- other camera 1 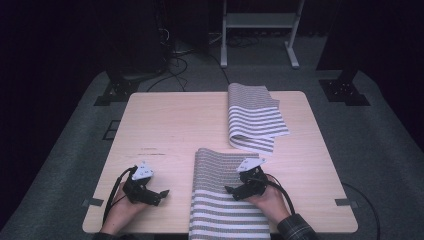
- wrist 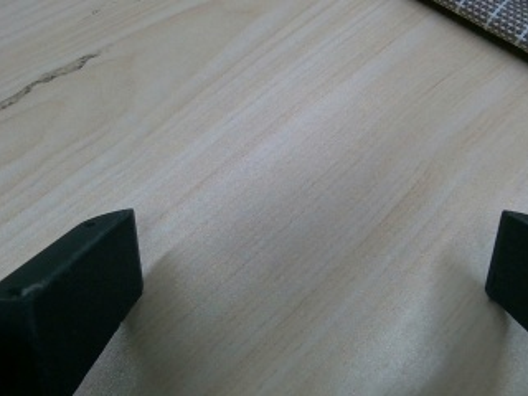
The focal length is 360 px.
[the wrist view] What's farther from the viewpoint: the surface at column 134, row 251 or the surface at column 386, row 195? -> The surface at column 386, row 195.
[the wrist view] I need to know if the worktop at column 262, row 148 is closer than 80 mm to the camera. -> No.
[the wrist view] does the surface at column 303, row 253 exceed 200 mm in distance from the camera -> No.
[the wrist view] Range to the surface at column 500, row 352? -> 89 mm.
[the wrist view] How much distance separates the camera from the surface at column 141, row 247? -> 106 mm.
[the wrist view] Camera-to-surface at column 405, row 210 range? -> 107 mm.
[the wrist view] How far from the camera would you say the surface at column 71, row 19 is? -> 151 mm.
